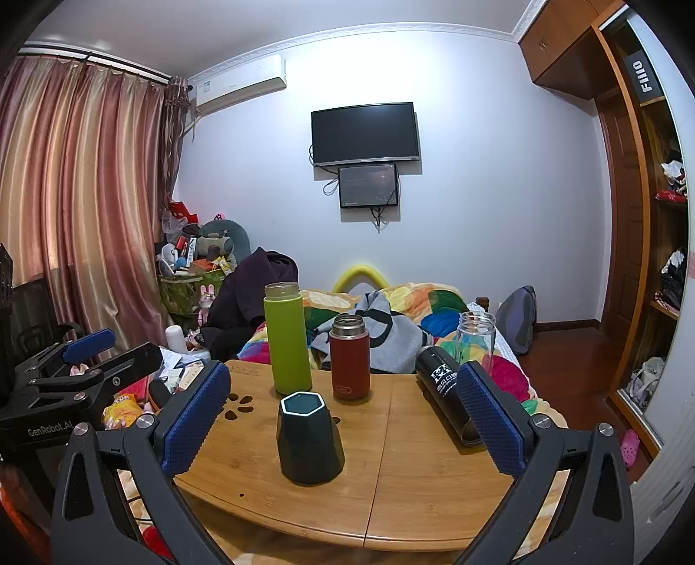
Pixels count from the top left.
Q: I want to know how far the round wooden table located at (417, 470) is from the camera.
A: 0.24 meters.
